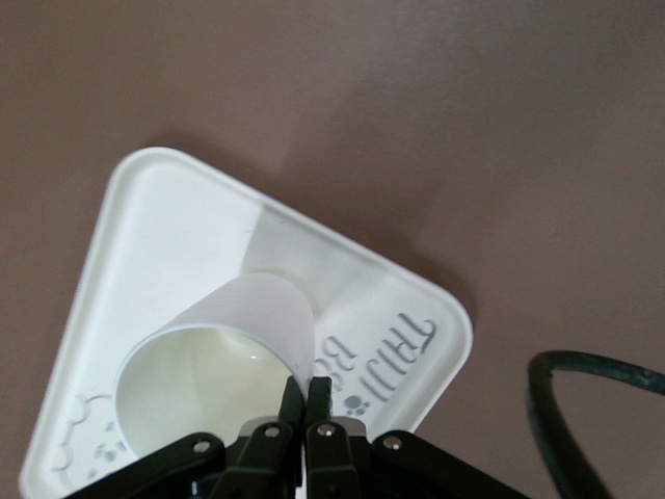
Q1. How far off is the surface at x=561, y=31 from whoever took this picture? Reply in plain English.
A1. Roughly 18.3 cm.

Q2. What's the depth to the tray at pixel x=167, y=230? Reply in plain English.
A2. Around 23.5 cm.

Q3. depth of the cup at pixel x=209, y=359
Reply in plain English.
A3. That's 20.4 cm.

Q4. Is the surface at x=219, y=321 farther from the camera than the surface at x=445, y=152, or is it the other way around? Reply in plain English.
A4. The surface at x=445, y=152, by depth.

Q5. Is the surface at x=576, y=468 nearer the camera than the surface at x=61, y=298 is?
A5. Yes

